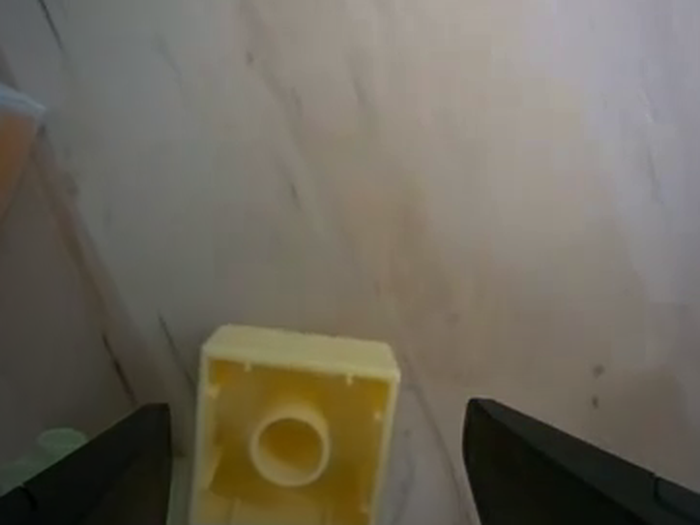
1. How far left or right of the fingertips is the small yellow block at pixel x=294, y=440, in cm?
left 0.6 centimetres
